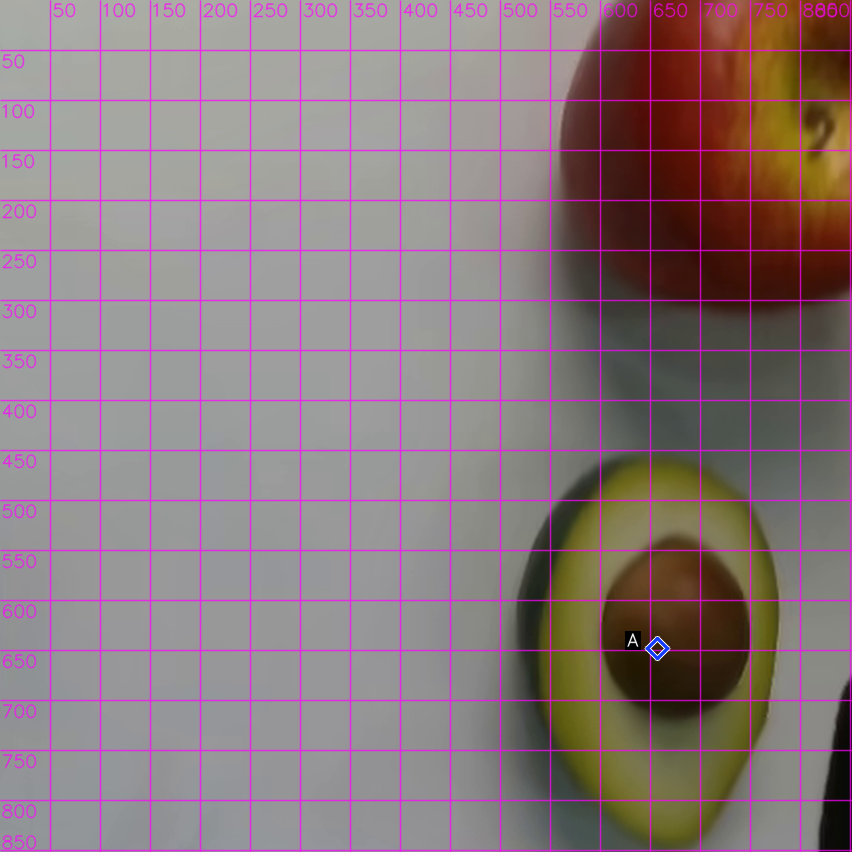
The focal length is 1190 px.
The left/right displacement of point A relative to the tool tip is 6.1 centimeters right.
